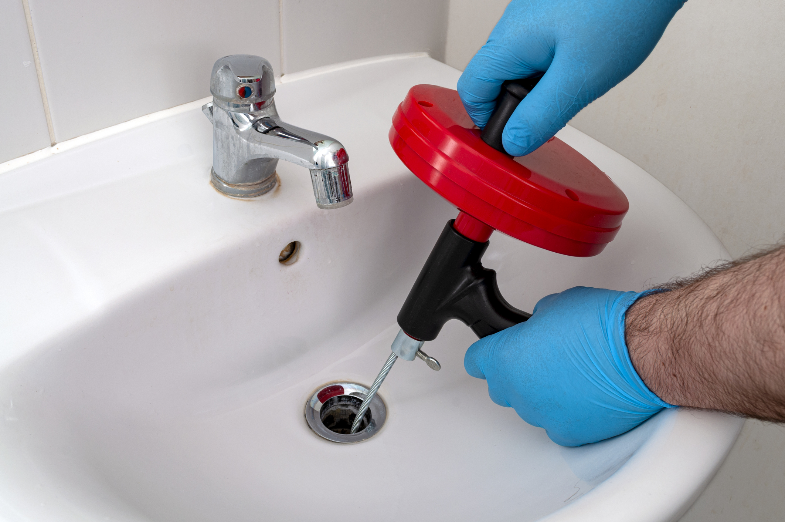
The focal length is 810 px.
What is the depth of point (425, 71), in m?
0.87
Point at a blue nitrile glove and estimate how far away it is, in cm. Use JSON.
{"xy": [568, 368], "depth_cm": 56.1}
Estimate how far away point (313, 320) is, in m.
0.70
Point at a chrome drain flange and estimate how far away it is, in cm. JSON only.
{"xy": [344, 412], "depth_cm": 69.0}
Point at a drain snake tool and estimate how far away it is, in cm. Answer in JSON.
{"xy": [486, 206], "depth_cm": 53.3}
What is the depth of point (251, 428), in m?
0.63
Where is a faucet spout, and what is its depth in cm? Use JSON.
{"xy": [266, 138], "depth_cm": 58.6}
